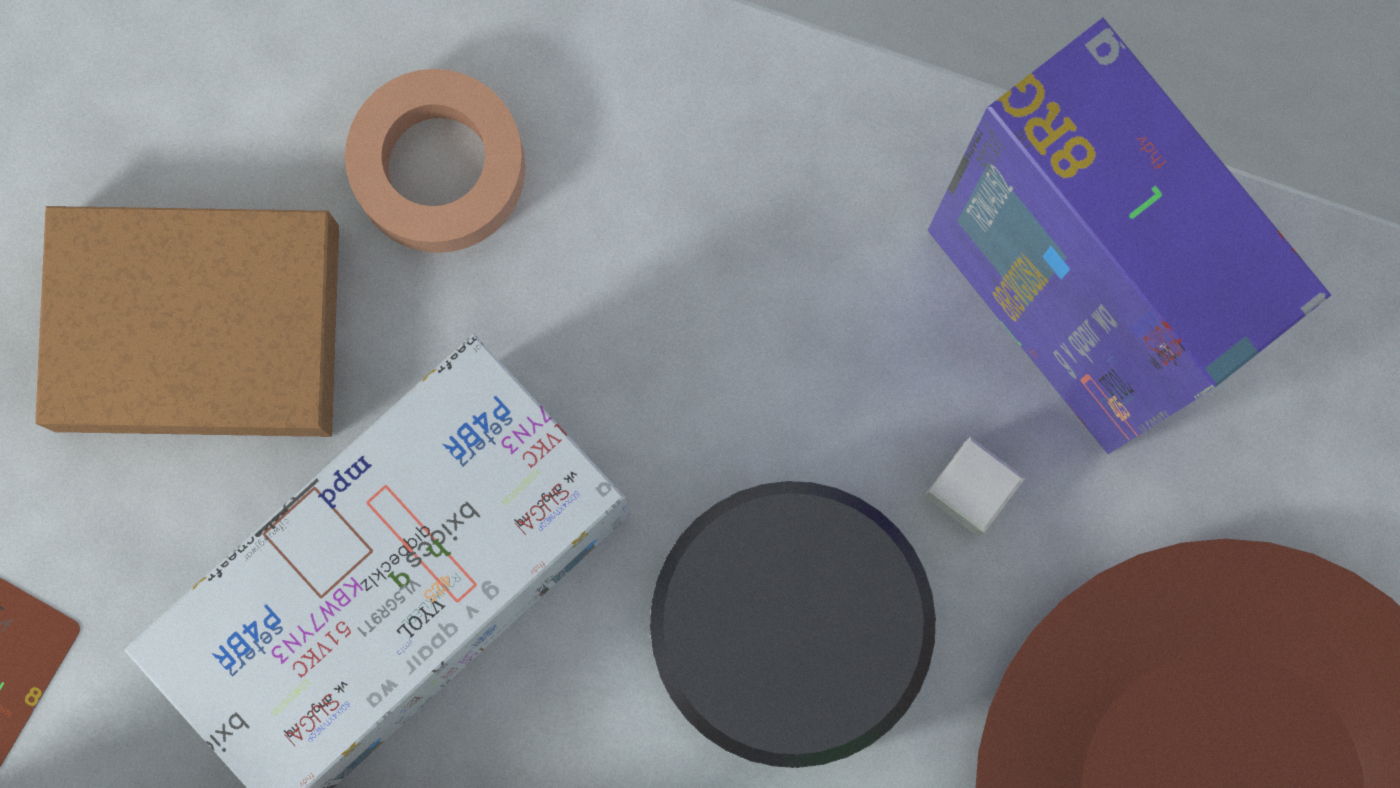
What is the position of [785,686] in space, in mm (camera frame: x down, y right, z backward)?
(86, 25, -775)

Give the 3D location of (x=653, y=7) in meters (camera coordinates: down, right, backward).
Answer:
(-0.123, -0.015, -0.835)

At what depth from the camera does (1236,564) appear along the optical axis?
2.618ft

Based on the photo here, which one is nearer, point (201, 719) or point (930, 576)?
point (201, 719)

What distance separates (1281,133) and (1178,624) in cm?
77.7

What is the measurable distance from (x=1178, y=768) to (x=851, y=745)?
0.348ft

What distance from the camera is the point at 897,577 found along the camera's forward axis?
0.779m

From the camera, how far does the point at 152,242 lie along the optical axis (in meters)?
0.799

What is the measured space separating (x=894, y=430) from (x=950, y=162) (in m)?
0.087

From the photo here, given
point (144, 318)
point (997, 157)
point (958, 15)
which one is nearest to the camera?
point (997, 157)

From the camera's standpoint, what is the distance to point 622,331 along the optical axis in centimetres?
82.3

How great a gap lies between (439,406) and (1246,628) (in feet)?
0.841

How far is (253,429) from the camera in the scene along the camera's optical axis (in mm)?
800

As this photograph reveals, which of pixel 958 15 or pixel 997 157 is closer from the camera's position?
pixel 997 157

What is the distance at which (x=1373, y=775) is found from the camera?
31.54 inches

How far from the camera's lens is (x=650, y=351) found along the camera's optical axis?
82.2 centimetres

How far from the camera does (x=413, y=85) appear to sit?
81.3 centimetres
